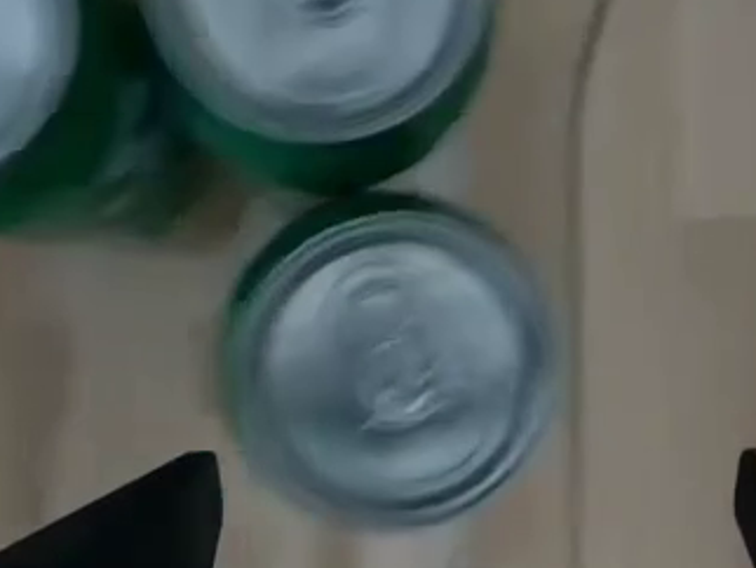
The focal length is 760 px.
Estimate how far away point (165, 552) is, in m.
0.087
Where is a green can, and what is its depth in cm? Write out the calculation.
Position in the image: (320, 19)
Edges: (165, 59), (484, 59)
Size in pixels = 484 - 165 = 319 px
True size ≈ 5.2 cm
Depth = focal length × true size / size in pixels = 760 × 5.2 / 319 = 12.4 cm
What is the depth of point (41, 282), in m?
0.241
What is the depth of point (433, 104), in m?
0.123
